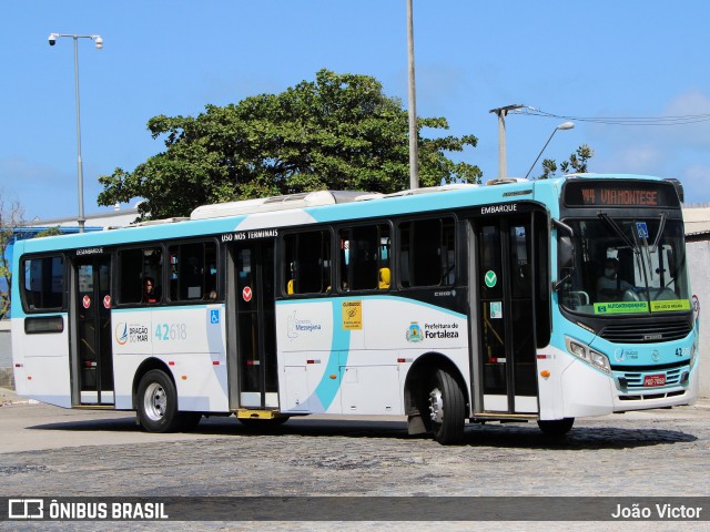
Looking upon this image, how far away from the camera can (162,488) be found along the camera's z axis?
40.0ft

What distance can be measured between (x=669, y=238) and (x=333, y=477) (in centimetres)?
530

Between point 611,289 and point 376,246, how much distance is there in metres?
3.52

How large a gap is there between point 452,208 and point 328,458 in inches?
138

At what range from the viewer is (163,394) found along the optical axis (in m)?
19.8

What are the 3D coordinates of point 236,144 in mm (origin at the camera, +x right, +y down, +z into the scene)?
(-3677, -3781, 38938)

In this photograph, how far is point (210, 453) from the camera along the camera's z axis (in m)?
15.6

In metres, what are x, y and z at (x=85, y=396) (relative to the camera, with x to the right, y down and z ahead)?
(-4.51, 2.19, 20.98)

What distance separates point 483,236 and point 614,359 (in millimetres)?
2278

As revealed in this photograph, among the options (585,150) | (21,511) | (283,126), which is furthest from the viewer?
(585,150)

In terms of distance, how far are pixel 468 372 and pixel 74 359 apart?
8423 millimetres

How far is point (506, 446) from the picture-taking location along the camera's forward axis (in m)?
15.6

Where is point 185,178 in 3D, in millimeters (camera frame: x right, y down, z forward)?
(-5160, -2656, 38156)

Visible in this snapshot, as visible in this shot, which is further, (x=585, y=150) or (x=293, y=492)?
(x=585, y=150)

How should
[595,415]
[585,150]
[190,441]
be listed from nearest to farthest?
[595,415] → [190,441] → [585,150]

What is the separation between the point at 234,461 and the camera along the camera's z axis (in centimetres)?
1457

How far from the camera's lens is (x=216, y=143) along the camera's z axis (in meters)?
38.9

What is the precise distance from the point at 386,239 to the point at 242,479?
15.6ft

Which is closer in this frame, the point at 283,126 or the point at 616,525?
the point at 616,525

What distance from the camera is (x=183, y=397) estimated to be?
1944 cm

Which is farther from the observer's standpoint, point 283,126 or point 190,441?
point 283,126

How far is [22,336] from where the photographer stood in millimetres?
22016

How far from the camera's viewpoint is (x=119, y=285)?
2056cm
